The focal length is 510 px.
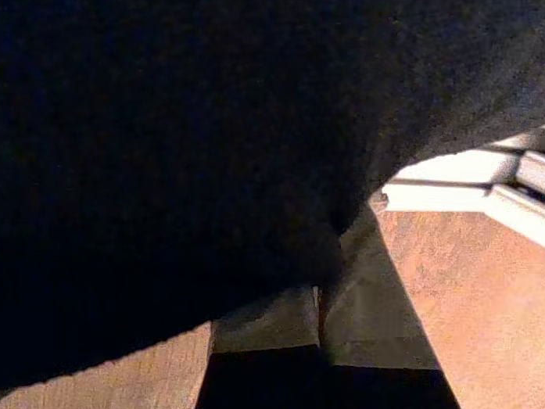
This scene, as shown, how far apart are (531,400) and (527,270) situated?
0.473 m

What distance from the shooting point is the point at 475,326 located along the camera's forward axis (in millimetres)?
923

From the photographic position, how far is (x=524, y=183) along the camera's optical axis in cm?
59.0

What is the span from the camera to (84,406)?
18.71 inches

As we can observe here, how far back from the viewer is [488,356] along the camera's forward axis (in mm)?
1011

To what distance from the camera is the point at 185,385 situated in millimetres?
547

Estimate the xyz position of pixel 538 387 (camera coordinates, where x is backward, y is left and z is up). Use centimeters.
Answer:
(-125.1, -63.9, -44.1)

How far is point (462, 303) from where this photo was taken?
0.860 metres

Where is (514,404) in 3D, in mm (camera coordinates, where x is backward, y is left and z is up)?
(-1204, -560, -465)

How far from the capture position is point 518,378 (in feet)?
3.773

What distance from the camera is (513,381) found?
113.9 cm

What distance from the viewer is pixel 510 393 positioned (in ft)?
3.793

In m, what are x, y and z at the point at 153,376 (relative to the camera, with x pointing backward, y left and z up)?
(-0.512, 0.121, -0.173)
